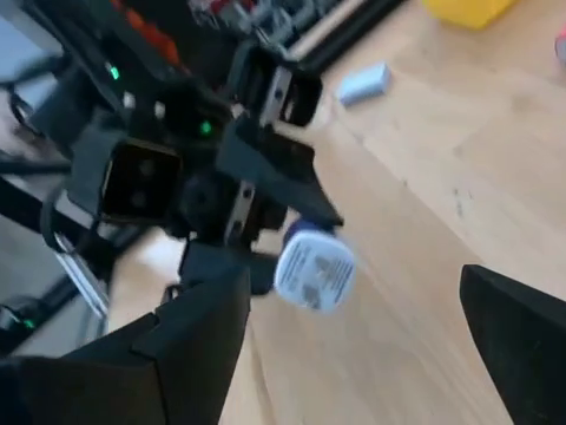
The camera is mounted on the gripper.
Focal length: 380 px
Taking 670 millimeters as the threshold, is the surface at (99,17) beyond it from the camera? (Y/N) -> N.
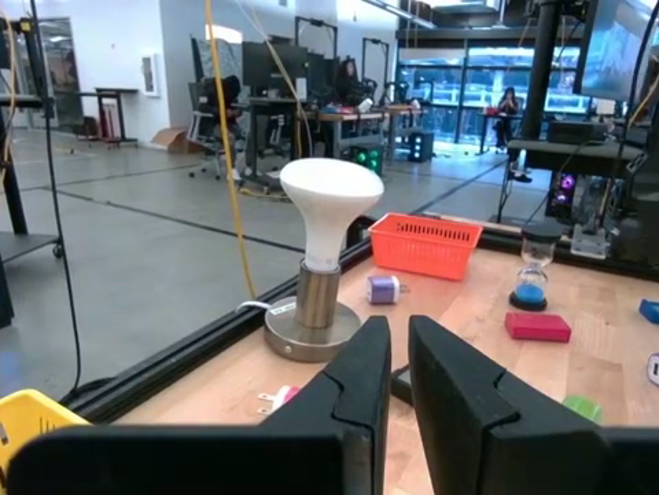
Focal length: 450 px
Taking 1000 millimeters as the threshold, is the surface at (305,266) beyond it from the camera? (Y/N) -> N.
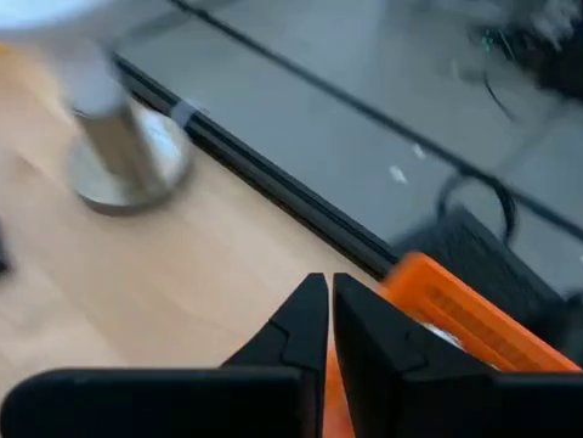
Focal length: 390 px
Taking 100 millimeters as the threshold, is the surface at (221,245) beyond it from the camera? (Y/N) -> Y.
